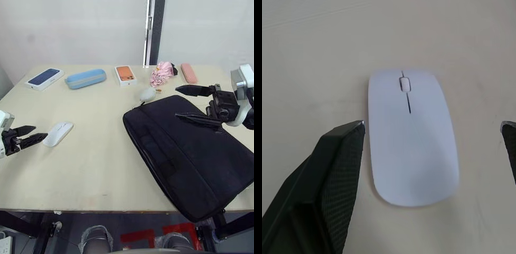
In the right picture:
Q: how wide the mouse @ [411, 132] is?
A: Best guess: 5.7 cm.
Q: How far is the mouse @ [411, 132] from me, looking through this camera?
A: Its depth is about 16.0 cm.
